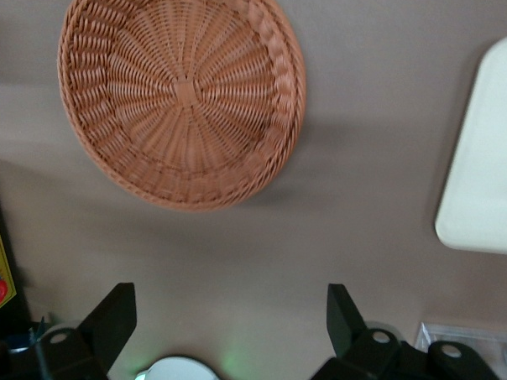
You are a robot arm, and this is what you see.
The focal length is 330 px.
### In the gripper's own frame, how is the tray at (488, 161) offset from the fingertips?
305 millimetres right, 38 millimetres up, 255 millimetres forward

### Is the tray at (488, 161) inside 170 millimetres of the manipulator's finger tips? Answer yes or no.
no

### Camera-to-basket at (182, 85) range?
about 411 millimetres

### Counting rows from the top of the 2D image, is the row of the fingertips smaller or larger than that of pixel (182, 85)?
larger

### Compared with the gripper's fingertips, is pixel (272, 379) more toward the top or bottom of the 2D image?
bottom

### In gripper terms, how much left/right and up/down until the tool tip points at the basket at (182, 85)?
82 millimetres left, 132 millimetres up

